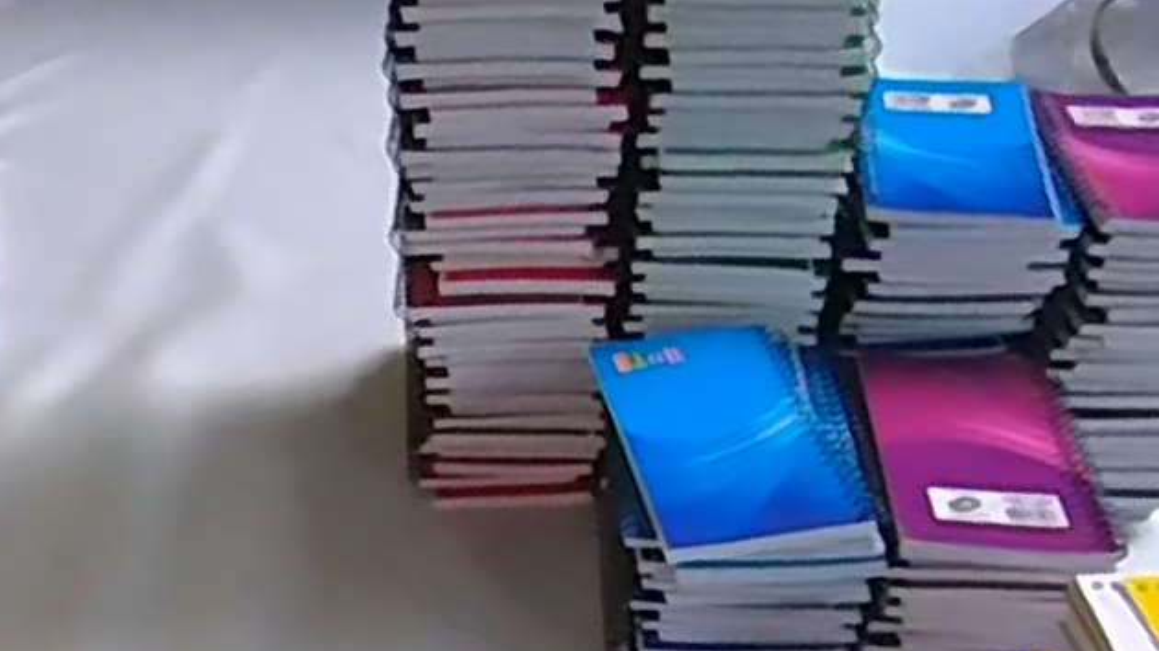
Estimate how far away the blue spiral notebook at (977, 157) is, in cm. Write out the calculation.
Edge pixels: (856, 167), (1050, 167)
True size ≈ 9.0 cm
Apparent size = 1050 - 856 = 194 px
Focal length ≈ 1380 px
Distance = focal length * true size / apparent size = 1380 * 9.0 / 194 = 64.0 cm
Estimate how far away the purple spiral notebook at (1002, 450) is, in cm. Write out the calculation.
Edge pixels: (853, 358), (1116, 562)
True size ≈ 13.7 cm
Apparent size = sqrt((1116 - 853)^2 + (562 - 358)^2) = 333 px
Distance = focal length * true size / apparent size = 1380 * 13.7 / 333 = 56.8 cm
